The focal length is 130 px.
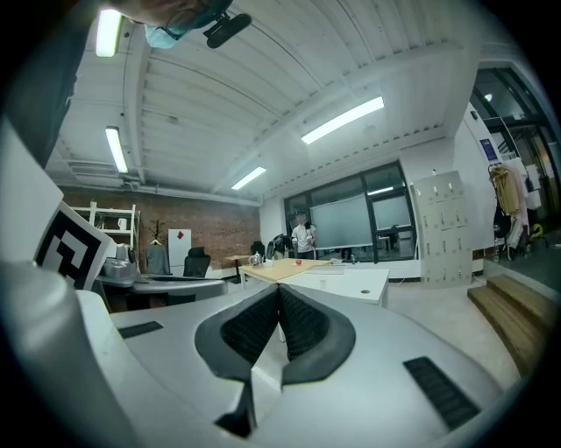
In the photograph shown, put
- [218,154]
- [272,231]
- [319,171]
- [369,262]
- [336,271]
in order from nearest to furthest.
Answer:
1. [336,271]
2. [218,154]
3. [369,262]
4. [319,171]
5. [272,231]

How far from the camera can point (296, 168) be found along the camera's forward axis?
3230 mm

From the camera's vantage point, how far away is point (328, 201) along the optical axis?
3.601 m

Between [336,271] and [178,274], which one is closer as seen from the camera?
[336,271]

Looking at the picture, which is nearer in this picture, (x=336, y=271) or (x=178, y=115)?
(x=336, y=271)

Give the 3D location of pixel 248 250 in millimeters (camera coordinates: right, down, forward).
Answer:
(-1147, 1054, 4503)

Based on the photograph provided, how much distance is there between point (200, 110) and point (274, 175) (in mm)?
2405

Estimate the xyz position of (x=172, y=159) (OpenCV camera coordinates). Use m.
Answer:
(-2.229, -1.252, 2.113)

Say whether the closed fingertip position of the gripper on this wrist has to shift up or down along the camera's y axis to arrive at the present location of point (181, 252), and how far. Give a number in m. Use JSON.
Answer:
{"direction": "down", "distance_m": 0.668}

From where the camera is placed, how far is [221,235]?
390.6cm

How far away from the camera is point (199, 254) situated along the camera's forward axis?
1883mm

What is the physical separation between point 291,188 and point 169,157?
3201mm

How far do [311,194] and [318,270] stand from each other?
3126 mm

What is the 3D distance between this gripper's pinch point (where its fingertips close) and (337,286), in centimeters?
92.6

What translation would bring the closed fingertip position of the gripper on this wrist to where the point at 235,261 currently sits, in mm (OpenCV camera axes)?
(-1336, 1135, 3564)

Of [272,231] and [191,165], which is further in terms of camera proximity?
[272,231]

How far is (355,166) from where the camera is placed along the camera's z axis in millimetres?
2686

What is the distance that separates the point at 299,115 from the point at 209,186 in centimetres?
323.1

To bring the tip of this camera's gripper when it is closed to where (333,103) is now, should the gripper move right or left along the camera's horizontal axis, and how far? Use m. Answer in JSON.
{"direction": "right", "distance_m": 0.734}

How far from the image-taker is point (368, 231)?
2.772m

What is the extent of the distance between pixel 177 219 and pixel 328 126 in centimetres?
396.3

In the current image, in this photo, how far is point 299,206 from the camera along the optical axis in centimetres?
427.3

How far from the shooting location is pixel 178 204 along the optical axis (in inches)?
122.91

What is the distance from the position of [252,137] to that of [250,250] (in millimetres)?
3592

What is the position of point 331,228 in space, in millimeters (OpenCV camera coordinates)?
(1364, 219, 3442)

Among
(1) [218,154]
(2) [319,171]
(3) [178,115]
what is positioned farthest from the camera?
(2) [319,171]

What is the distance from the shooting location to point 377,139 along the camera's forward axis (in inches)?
81.88
